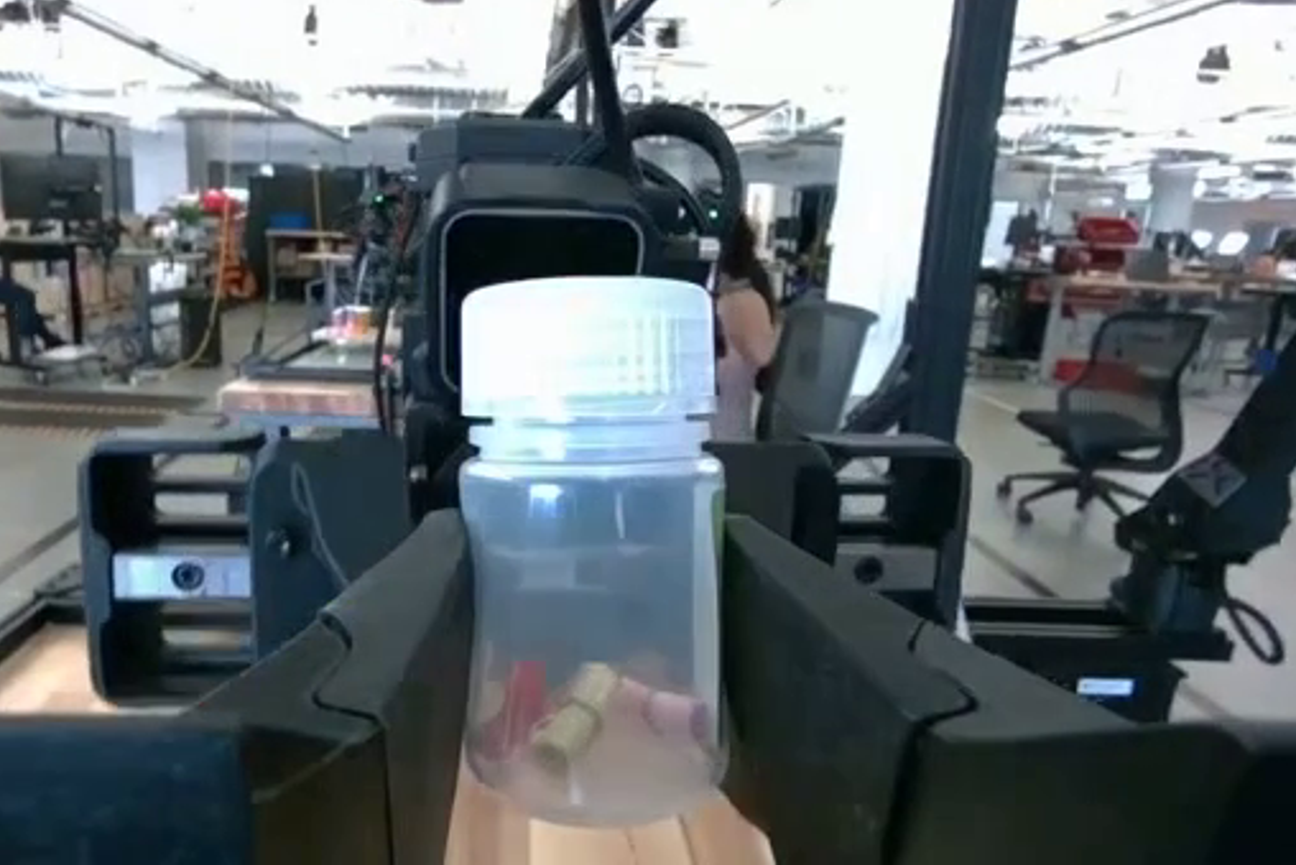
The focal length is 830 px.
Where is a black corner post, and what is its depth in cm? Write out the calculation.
Position in the image: (960, 251)
Endpoints: (928, 186), (991, 194)
Apparent span = √((991 − 928)² + (194 − 186)²) = 64 px
Actual span ≈ 4.6 cm
Depth = focal length × actual span / apparent span = 830 × 4.6 / 64 = 59.7 cm
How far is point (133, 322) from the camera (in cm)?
543.2
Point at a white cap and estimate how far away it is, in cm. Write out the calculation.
Position in the image: (585, 345)
Endpoints: (463, 349), (713, 349)
Apparent span = 713 − 463 = 250 px
Actual span ≈ 3.1 cm
Depth = focal length × actual span / apparent span = 830 × 3.1 / 250 = 10.3 cm
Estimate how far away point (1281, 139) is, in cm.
476.2
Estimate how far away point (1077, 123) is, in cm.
489.9
